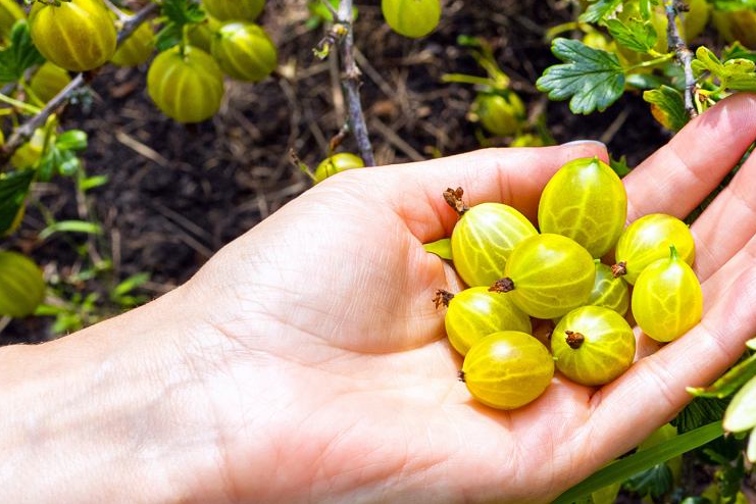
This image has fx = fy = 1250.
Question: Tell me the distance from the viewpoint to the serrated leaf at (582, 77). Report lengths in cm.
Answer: about 38.0 cm

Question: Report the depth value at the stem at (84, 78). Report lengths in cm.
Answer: about 41.6 cm

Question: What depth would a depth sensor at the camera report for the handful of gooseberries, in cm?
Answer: about 34.6 cm

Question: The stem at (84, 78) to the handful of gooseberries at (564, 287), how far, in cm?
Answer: about 17.9 cm

